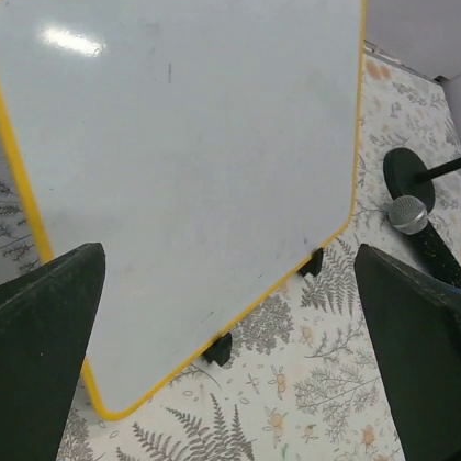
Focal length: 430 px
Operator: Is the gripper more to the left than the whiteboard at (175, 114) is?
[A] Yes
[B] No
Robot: B
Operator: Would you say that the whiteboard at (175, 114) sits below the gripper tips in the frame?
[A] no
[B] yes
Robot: A
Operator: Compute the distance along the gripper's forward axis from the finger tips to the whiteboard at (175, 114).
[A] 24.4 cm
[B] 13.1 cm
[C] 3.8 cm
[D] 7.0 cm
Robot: B
